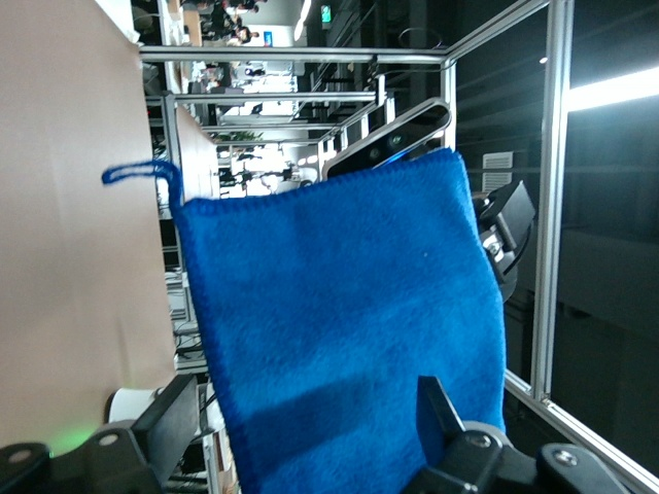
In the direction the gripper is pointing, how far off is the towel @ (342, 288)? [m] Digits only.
0.011

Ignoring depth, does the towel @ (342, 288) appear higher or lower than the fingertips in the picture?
higher

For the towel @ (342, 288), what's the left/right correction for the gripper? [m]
right by 0.014

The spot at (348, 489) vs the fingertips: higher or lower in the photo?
lower

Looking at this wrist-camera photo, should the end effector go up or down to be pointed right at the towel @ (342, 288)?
up

